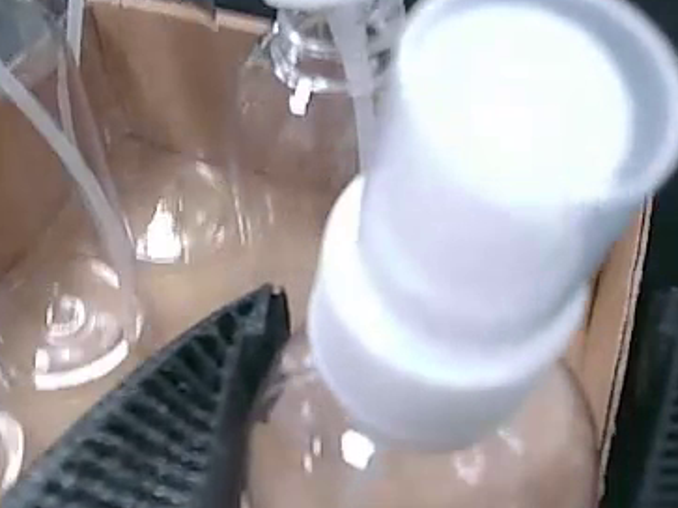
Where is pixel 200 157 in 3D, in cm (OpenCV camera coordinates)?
(-4.4, -3.1, 27.0)

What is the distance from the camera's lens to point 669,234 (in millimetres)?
249

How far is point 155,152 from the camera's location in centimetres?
27.2

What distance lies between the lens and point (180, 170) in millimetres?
268

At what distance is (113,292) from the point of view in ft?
0.757

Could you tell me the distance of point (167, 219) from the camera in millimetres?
257

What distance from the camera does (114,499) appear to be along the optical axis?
9.0 centimetres

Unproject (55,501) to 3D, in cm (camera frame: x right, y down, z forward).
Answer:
(-2.8, 2.5, 9.0)

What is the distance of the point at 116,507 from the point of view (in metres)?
0.090

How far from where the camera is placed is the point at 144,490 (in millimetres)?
92

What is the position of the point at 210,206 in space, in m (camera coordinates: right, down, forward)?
(-0.039, -0.015, 0.259)

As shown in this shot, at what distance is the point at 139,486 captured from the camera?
92 millimetres
